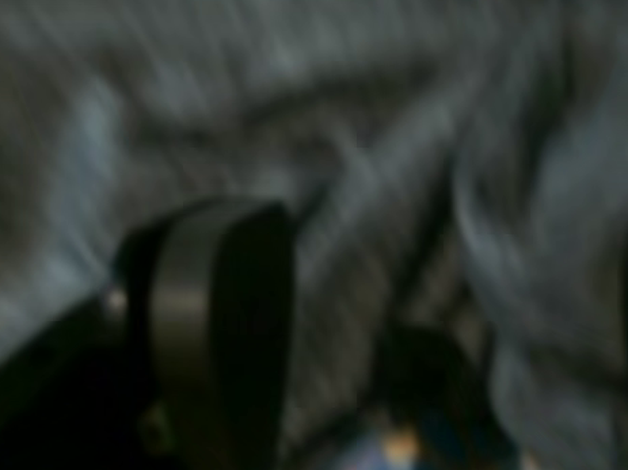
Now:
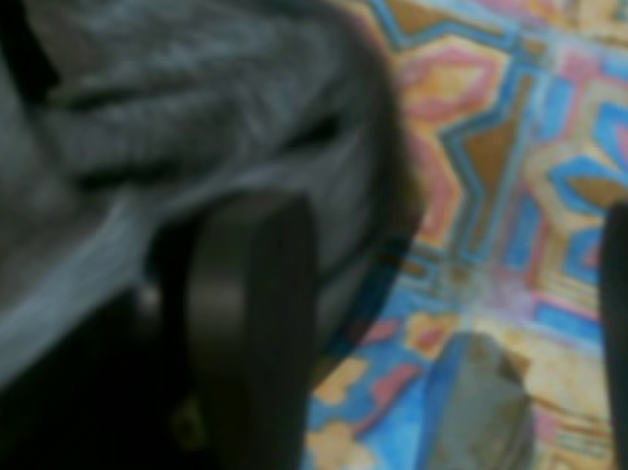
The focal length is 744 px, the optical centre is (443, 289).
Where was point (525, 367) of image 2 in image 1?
out of view
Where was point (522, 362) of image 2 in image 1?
out of view
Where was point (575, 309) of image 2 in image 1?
out of view
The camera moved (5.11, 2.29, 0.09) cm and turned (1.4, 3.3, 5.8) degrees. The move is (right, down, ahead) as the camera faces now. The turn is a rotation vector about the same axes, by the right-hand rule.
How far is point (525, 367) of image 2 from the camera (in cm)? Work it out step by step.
Same point in image 1: out of view, so can't triangulate
Depth ~ 18.9 cm
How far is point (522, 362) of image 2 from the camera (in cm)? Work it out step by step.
Same point in image 1: out of view, so can't triangulate
Depth ~ 18.9 cm
